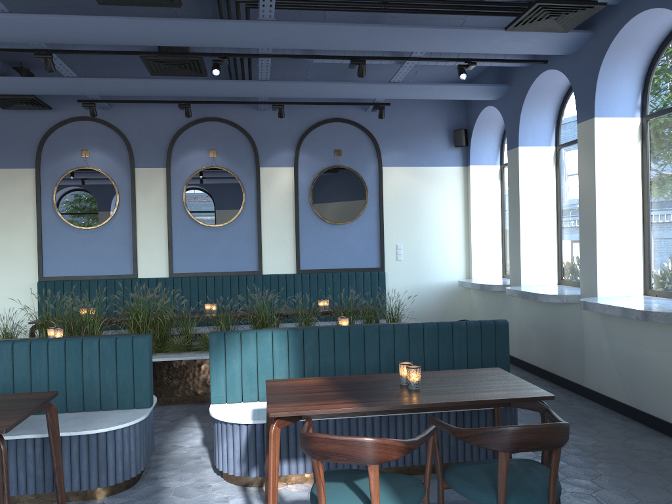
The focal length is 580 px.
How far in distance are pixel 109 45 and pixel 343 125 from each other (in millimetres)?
3502

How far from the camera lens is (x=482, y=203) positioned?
8.64 meters

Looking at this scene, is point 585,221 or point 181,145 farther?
point 181,145

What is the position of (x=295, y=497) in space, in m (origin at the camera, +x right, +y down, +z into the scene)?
(-0.25, 1.51, 3.56)

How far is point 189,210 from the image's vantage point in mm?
8162

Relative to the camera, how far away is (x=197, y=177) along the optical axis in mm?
8175

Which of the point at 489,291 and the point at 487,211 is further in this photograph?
the point at 487,211

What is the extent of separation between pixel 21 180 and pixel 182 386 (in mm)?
4149

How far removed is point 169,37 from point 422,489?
4.26 meters

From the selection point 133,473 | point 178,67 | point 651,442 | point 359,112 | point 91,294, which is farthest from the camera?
point 359,112

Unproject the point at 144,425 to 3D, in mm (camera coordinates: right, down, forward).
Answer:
(-1284, 1162, 3894)

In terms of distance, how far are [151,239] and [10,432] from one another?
478 centimetres

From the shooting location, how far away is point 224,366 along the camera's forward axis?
4056 mm

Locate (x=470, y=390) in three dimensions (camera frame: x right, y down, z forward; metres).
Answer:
(0.71, 0.73, 3.07)

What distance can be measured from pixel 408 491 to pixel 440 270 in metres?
6.34

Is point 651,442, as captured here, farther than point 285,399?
Yes

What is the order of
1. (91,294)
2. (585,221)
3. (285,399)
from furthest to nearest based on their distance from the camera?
(91,294) > (585,221) > (285,399)

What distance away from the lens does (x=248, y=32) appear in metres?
5.06

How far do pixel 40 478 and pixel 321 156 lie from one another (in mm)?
5848

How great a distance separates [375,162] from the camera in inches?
336

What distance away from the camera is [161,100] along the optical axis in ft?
24.9

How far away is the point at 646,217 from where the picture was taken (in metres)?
5.46

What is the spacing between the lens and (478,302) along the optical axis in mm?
8424
